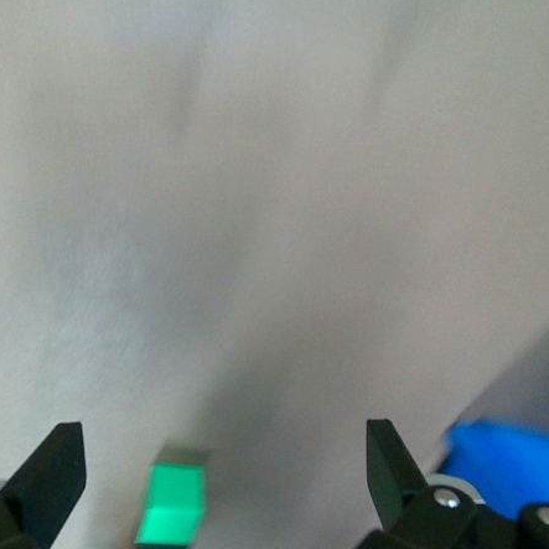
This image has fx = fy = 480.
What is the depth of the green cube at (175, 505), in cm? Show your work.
Actual size ≈ 4.1 cm
Opposite edges: (146, 499), (204, 512)
Apparent size = √((204 − 146)² + (512 − 499)²) = 59 px
Depth = focal length × actual size / apparent size = 480 × 4.1 / 59 = 33.4 cm
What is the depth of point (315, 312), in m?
0.317
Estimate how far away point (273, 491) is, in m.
0.387
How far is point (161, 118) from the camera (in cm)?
25.0
